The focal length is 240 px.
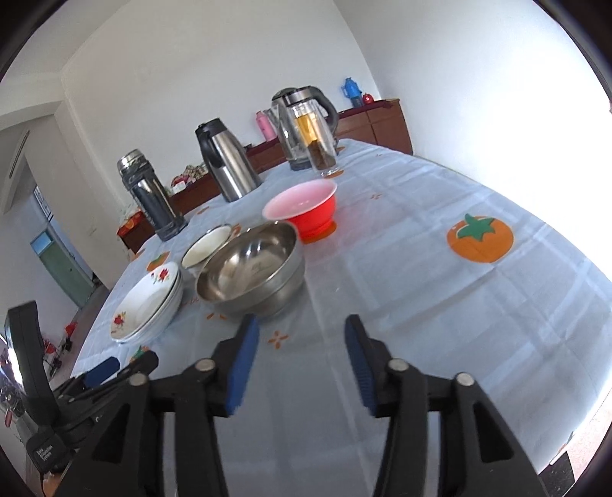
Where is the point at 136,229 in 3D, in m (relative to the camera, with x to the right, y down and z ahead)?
(-1.984, -0.395, 2.338)

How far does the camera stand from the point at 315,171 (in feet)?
1.779

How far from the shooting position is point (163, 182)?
8.195 feet

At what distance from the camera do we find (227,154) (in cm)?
59.4

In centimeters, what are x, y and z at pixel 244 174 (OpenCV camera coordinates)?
(-16.3, -25.9, 65.0)

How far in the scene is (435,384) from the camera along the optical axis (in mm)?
65

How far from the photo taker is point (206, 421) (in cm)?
5.1

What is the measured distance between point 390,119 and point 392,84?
1.374 ft

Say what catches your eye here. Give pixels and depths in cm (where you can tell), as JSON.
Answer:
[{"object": "steel bowl", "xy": [251, 268], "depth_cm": 27.1}, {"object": "red bowl", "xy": [304, 210]}, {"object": "white enamel bowl", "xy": [207, 250]}]

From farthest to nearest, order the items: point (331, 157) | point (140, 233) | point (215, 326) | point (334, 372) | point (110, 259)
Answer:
point (110, 259), point (140, 233), point (331, 157), point (215, 326), point (334, 372)

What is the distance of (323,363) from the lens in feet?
0.590

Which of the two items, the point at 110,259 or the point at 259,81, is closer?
the point at 259,81

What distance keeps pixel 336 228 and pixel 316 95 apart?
0.515 metres

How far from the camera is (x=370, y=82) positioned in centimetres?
208.0

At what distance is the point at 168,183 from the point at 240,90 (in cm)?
144.0

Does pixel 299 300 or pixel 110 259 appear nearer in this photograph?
pixel 299 300

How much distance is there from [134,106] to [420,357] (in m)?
3.370

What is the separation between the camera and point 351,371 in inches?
6.43
